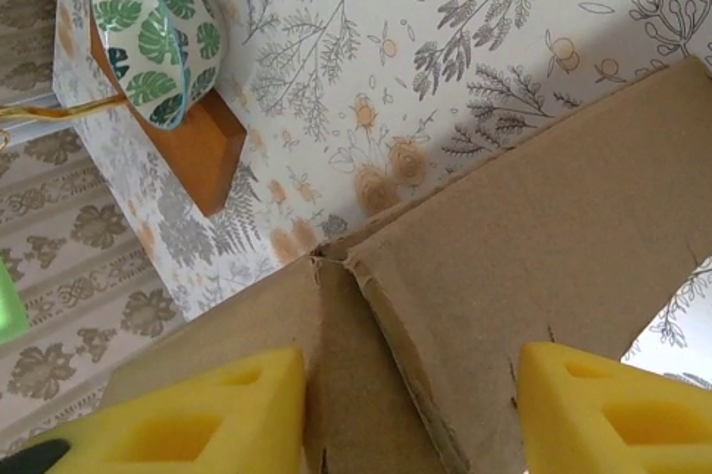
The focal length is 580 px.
**Question:** Along the approach axis, how far is the box @ x=550, y=227 ahead of the jaws?
Options: 0.188 m | 0.040 m | 0.087 m | 0.408 m
**Answer:** 0.040 m

**Question:** What translation, sideways and vertical only, points the jaws at the box @ x=550, y=227?
Options: 0.031 m right / 0.002 m up | 0.031 m left / 0.002 m up
**Answer:** 0.031 m right / 0.002 m up

